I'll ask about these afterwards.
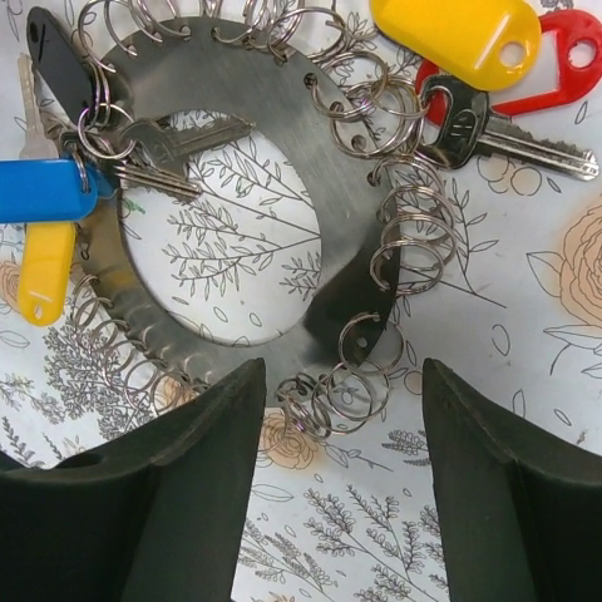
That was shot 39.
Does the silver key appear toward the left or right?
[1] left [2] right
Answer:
[1] left
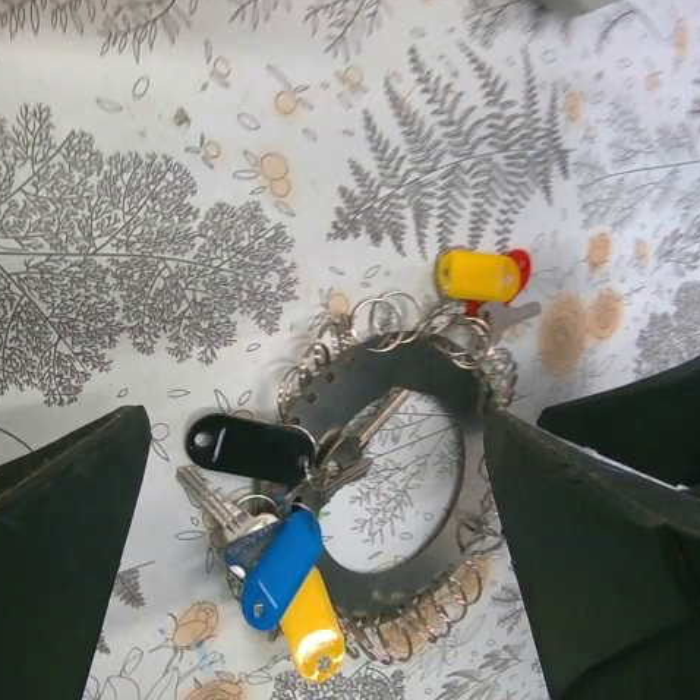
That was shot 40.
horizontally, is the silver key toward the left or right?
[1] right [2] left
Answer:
[2] left
